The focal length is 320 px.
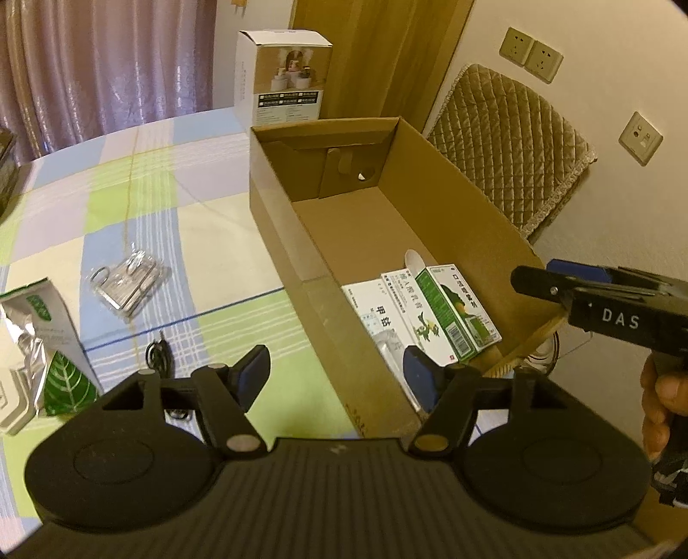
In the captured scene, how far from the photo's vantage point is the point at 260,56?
15.88 inches

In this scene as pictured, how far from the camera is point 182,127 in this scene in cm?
52.4

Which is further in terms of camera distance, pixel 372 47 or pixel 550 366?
pixel 372 47

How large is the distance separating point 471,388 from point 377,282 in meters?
0.28

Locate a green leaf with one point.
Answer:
(39, 335)

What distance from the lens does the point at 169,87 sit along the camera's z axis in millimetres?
1132

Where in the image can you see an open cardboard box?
(274, 207)

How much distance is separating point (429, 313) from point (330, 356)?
0.13 meters

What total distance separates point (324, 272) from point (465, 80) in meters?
0.77

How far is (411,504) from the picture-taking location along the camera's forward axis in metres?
0.04

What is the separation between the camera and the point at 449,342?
0.33 m

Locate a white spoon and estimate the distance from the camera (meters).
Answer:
(415, 260), 0.390 meters

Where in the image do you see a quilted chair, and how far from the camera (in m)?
[502, 141], 0.668 m

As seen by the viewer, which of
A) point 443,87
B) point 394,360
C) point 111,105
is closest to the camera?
point 394,360

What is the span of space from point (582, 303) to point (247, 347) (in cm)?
29.2

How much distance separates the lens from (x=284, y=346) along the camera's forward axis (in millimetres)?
324

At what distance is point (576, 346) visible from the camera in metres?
0.68

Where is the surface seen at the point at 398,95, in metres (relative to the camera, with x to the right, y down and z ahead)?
(0.170, -0.503, 0.797)

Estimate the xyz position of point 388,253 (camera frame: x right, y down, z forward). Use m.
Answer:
(0.068, -0.027, 0.427)

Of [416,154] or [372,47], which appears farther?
[372,47]

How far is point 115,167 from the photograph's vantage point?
0.43 meters

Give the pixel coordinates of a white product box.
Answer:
(285, 77)
